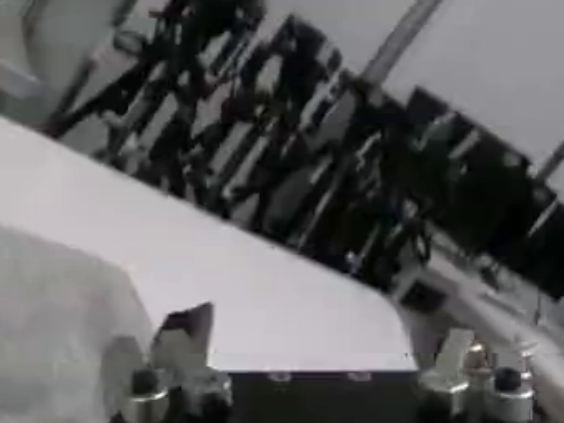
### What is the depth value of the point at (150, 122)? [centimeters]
approximately 107.7 centimeters

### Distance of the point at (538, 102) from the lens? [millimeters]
approximately 2468 millimeters

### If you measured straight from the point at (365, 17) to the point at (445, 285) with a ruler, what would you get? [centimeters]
approximately 91.5 centimeters

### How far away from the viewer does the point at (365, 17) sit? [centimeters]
approximately 181.6 centimeters

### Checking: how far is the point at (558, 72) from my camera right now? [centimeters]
approximately 241.8 centimeters

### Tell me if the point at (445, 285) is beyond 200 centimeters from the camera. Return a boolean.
false

